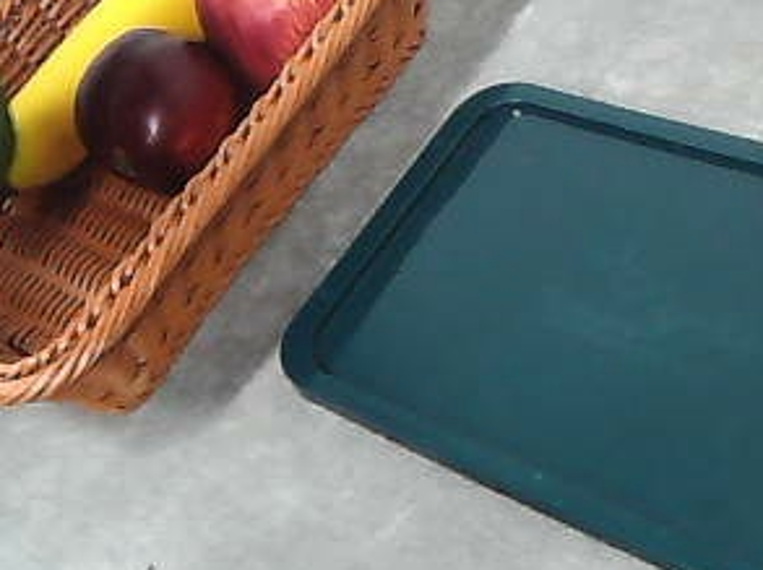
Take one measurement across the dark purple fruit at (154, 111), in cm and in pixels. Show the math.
True size ≈ 6.0 cm
Edges: (123, 175), (189, 42)
Size in pixels = √((189 − 123)² + (175 − 42)²) = 148 px
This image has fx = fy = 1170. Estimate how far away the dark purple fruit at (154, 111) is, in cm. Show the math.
Distance = focal length × true size ÷ size in pixels = 1170 × 6.0 ÷ 148 = 47.4 cm
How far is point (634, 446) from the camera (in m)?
0.386
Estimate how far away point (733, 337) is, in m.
0.396
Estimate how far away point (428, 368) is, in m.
0.430
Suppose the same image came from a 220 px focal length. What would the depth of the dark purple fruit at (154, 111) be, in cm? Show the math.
Distance = focal length × true size ÷ size in pixels = 220 × 6.0 ÷ 148 = 8.9 cm
